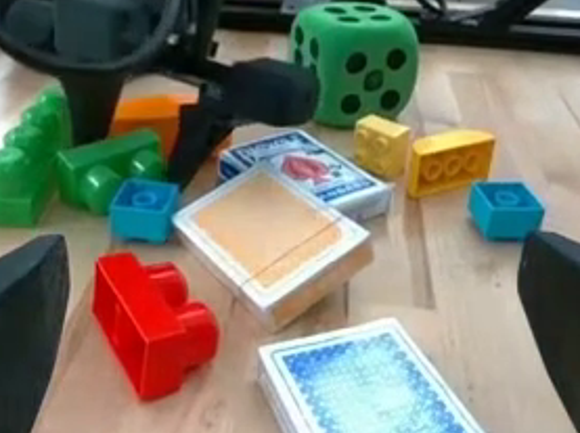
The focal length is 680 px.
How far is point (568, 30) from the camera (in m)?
0.719
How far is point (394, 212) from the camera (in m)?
0.427
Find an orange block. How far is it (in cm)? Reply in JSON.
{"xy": [151, 114], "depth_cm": 47.7}
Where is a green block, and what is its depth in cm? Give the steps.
Position in the image: (95, 166)
Endpoints: (60, 188), (162, 161)
Size in the image = √((162 - 60)² + (188 - 161)²) = 106 px
True size ≈ 6.4 cm
Depth = focal length × true size / size in the image = 680 × 6.4 / 106 = 41.1 cm
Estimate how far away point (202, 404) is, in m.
0.285
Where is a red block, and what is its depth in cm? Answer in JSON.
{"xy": [160, 327], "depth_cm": 28.4}
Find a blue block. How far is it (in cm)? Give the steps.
Position in the image: (505, 206)
Endpoints: (470, 211), (543, 211)
Size in the image = 543 - 470 = 73 px
True size ≈ 4.1 cm
Depth = focal length × true size / size in the image = 680 × 4.1 / 73 = 38.2 cm
